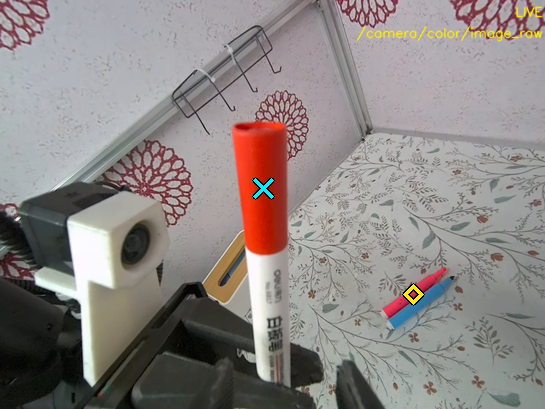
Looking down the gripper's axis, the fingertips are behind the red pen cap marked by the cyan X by 12 millimeters.
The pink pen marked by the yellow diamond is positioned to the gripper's right.
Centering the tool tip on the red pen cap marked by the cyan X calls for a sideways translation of 6 millimeters to the left.
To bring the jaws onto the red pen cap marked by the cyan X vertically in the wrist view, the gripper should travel 62 millimeters up.
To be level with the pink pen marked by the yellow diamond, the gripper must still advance 255 millimeters.
